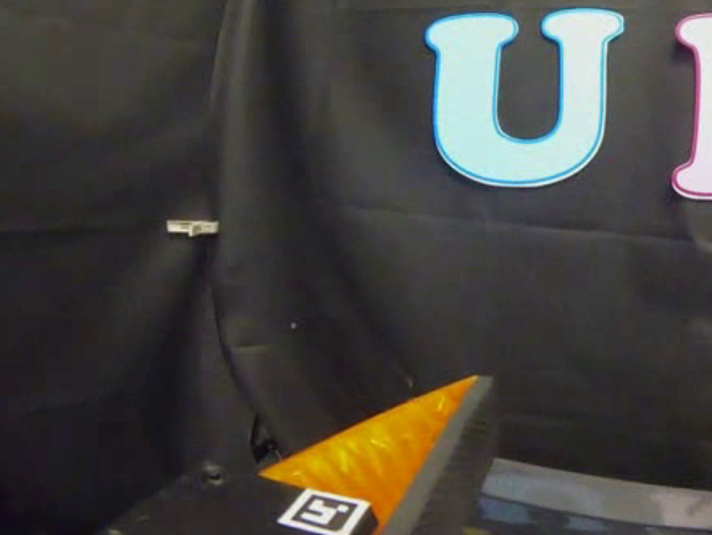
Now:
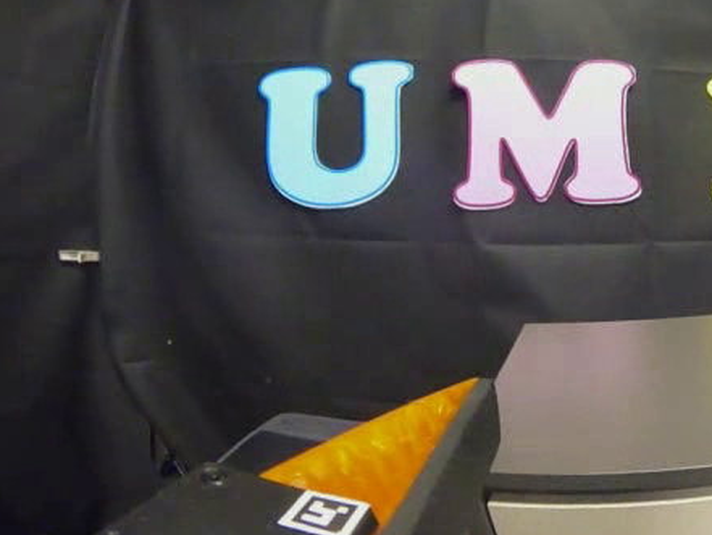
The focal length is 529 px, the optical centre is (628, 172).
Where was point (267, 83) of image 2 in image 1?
[436, 31]
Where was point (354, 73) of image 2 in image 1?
[548, 23]
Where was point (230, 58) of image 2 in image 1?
[388, 3]
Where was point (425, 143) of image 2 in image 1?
[637, 112]
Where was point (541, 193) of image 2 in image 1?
out of view
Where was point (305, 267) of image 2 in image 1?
[474, 254]
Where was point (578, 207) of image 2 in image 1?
out of view
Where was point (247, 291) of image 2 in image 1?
[395, 278]
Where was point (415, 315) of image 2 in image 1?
[607, 321]
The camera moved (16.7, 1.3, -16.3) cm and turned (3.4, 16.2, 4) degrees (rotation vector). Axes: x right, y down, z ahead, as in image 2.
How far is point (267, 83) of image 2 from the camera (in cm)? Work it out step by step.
In image 1: (436, 31)
Lens distortion: too large to triangulate
Depth: about 88.2 cm
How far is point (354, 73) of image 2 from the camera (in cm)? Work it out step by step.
In image 1: (548, 23)
Lens distortion: too large to triangulate
Depth: about 92.5 cm
